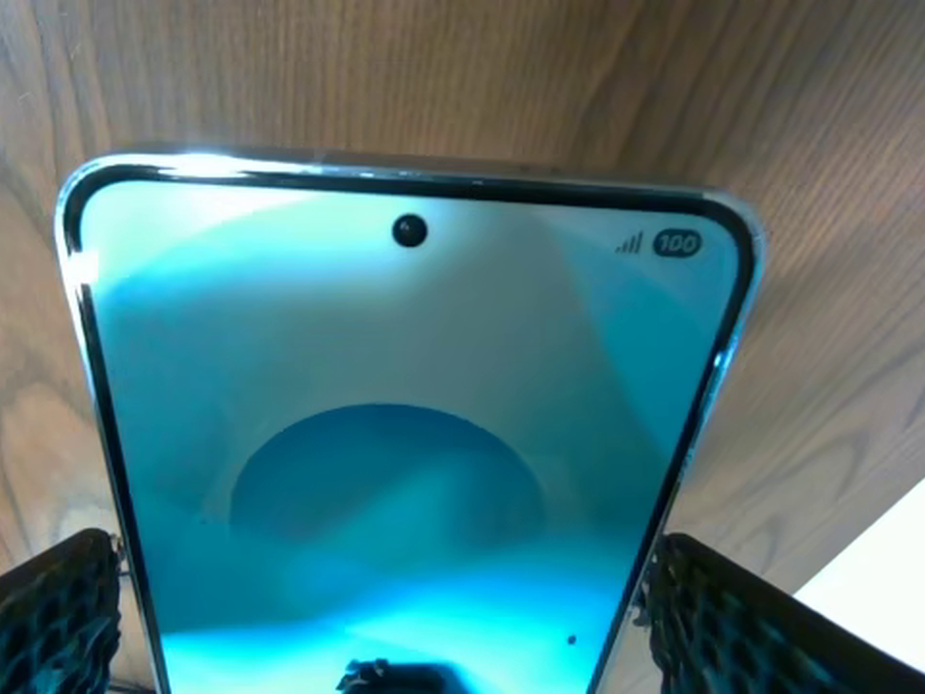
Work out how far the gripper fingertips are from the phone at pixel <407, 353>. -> about 40 mm
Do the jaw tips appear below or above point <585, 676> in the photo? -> above
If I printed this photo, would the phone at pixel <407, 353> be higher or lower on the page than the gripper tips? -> higher
